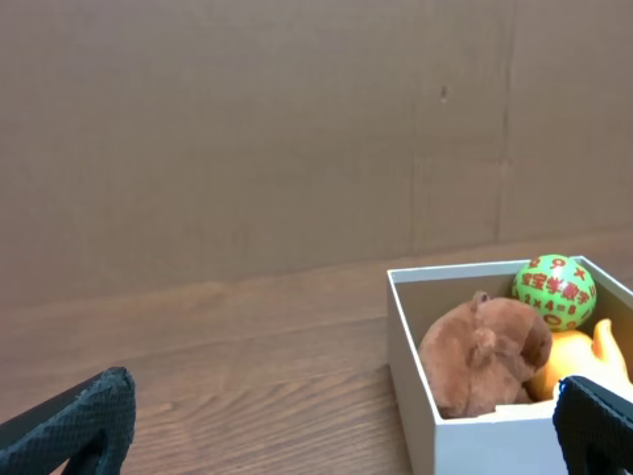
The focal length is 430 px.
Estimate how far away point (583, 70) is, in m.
0.619
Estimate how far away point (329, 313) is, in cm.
51.9
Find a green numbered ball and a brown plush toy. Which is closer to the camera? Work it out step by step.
Green numbered ball: pixel (554, 283), depth ≈ 34.3 cm
Brown plush toy: pixel (484, 348), depth ≈ 30.5 cm
Compare the depths: 30.5 < 34.3
Closer: brown plush toy
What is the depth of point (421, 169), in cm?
62.7
